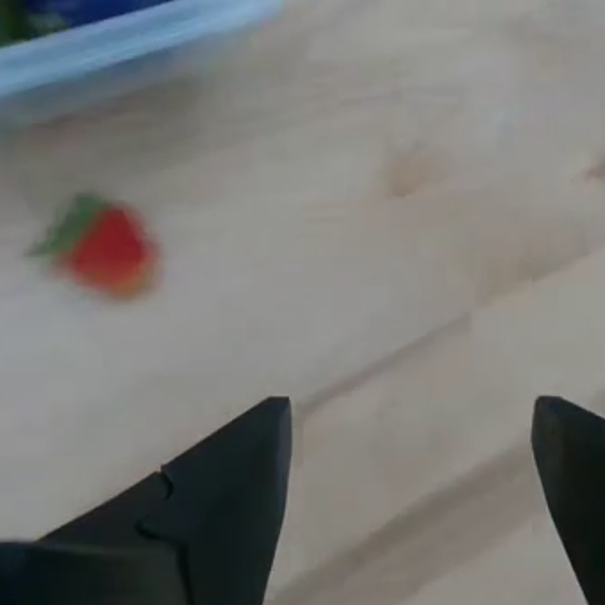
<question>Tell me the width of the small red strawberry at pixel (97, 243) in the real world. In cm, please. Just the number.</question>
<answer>3.2</answer>
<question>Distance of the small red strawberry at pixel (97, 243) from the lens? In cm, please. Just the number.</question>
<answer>17.4</answer>
